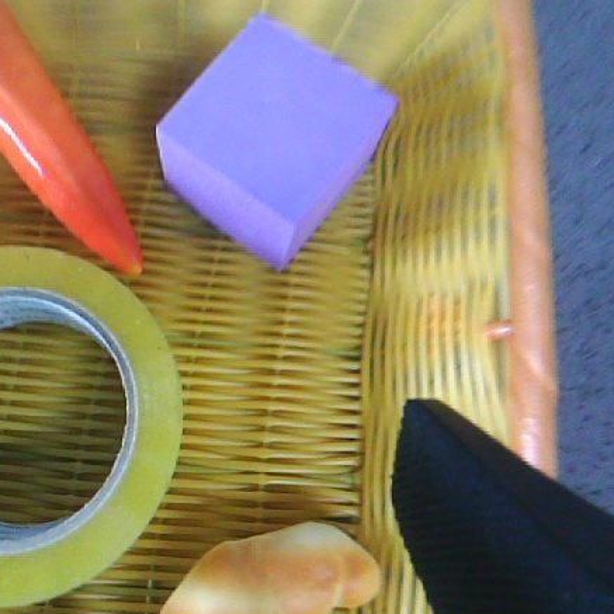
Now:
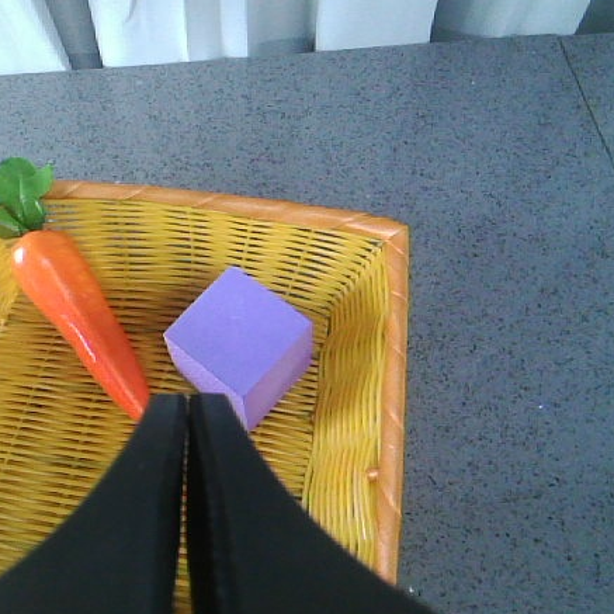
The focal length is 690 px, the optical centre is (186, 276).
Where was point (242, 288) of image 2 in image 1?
[280, 52]
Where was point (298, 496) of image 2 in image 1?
[355, 355]
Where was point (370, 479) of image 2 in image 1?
[494, 337]
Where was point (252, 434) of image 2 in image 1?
[285, 274]
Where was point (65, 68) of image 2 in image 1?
out of view
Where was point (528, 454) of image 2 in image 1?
out of view
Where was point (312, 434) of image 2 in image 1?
[372, 268]
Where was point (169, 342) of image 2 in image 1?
[165, 142]
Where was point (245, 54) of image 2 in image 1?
out of view
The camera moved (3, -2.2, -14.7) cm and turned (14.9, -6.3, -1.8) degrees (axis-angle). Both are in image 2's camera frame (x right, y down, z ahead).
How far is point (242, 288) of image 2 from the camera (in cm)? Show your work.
Same point in image 1: (280, 52)
Lens distortion: small
With the camera's turn undone = (280, 52) rotated by (-14.9, 6.3, 1.8) degrees = (357, 240)
Parallax in x = 357 - 242 = 115 px
Pixels from centre = 357 - 186 = 171 px
Depth = (focal length · move right - pixels from centre · move ahead) / parallax = (690 · 3 - 171 · (-14.7)) / 115 = (2070 - (-2513.7)) / 115 = 4583.7 / 115 = 39.9 cm
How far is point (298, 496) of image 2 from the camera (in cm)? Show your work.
Same point in image 1: (355, 355)
Lens distortion: small
With the camera's turn undone = (355, 355) rotated by (-14.9, 6.3, 1.8) degrees = (448, 561)
Parallax in x = 448 - 298 = 150 px
Pixels from centre = 448 - 186 = 262 px
Depth = (focal length · move right - pixels from centre · move ahead) / parallax = (690 · 3 - 262 · (-14.7)) / 150 = (2070 - (-3851.4)) / 150 = 5921.4 / 150 = 39.5 cm
